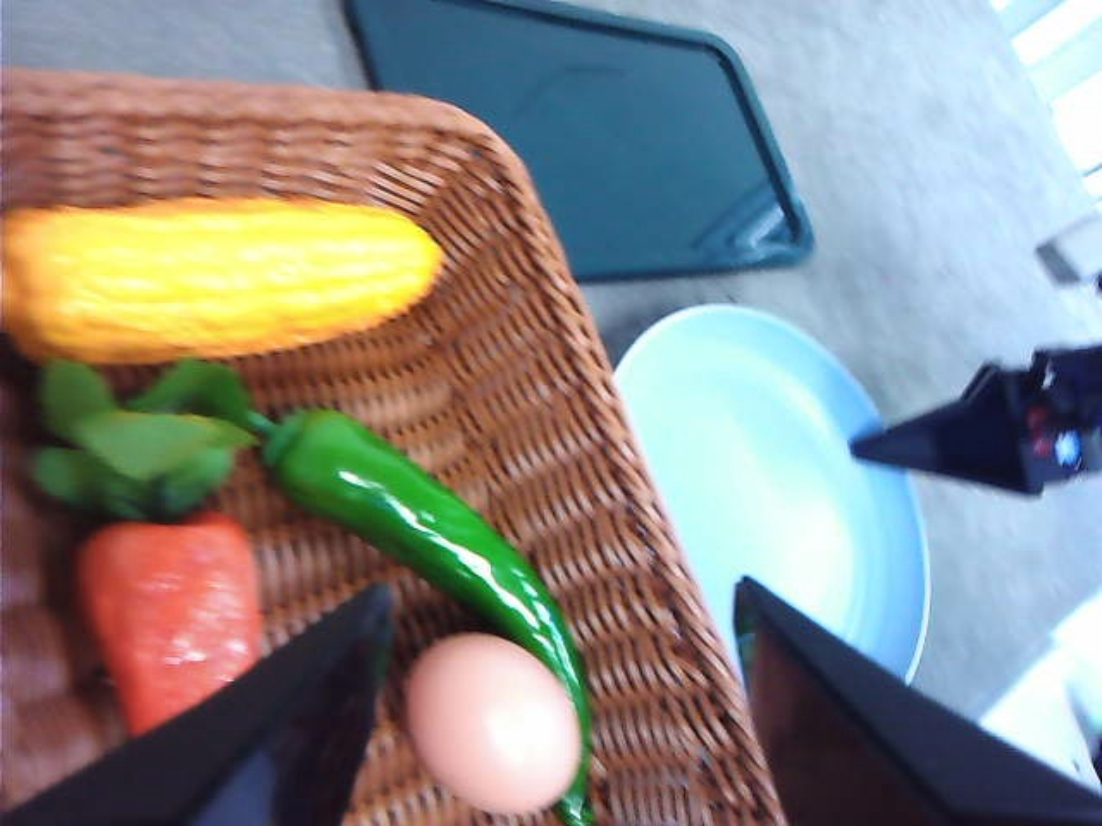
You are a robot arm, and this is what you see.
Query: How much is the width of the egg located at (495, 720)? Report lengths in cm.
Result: 5.9 cm
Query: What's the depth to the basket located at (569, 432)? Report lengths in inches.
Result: 11.0 in
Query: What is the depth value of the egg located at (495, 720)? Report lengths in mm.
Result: 224 mm
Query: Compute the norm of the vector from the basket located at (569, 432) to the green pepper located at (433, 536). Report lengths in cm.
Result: 6.3 cm
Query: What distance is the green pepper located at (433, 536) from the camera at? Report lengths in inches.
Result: 9.6 in
